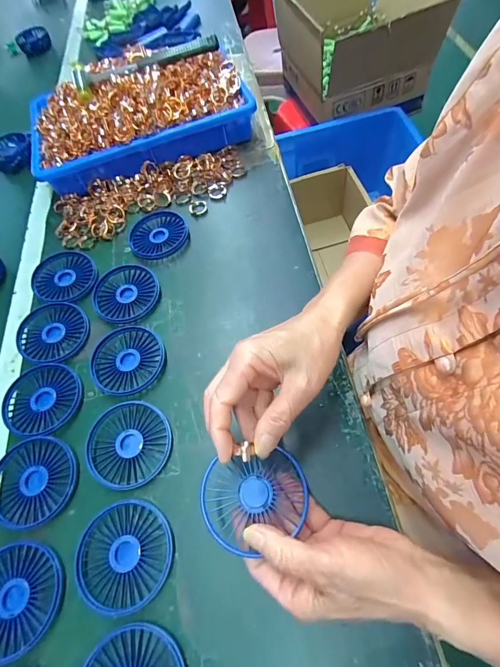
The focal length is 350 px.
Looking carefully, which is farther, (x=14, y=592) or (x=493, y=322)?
(x=14, y=592)

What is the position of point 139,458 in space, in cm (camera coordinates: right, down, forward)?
(-11.6, 13.1, 36.4)

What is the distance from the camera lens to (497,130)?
0.656ft

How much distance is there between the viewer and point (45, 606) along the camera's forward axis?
310mm

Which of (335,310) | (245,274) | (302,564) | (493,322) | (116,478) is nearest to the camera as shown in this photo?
(493,322)

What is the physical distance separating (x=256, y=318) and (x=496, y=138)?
0.285m

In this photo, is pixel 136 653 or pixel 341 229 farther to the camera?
pixel 341 229

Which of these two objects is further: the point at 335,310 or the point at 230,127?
the point at 230,127

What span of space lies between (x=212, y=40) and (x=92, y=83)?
0.204 m

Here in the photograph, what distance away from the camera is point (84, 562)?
0.321m

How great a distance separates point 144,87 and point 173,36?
0.411m

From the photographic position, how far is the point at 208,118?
1.765 feet

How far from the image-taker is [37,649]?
304 mm

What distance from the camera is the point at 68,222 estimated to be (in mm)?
546

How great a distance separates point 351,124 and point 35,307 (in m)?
0.806

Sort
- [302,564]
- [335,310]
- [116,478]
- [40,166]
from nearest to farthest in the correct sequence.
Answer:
1. [302,564]
2. [335,310]
3. [116,478]
4. [40,166]

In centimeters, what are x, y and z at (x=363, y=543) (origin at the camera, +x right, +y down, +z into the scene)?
(8.0, 14.8, 24.4)

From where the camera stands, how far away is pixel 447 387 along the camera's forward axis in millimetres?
214

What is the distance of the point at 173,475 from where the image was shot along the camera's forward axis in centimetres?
35.9

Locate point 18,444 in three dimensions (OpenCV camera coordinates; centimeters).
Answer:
(-25.0, 12.0, 37.4)

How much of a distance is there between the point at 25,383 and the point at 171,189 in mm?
352

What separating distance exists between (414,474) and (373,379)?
0.236 feet

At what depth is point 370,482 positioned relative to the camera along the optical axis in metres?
0.332
